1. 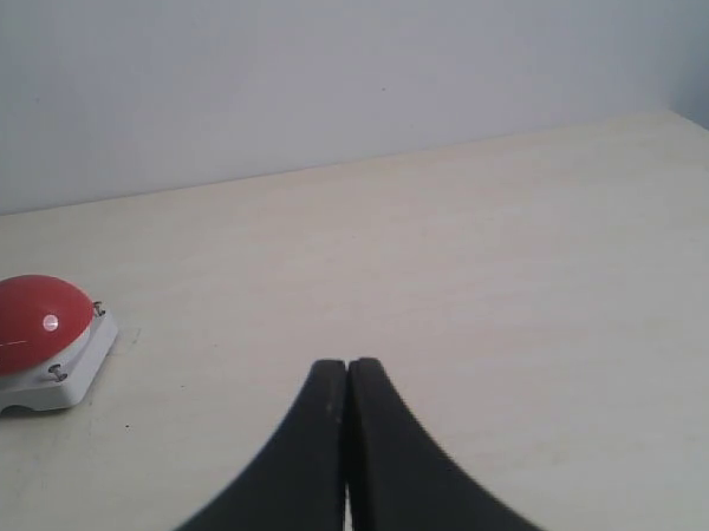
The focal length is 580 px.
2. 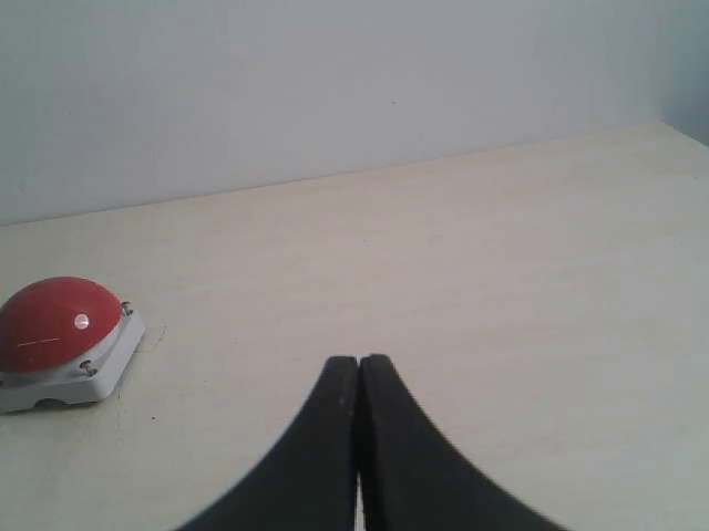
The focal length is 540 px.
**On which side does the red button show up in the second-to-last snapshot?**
left

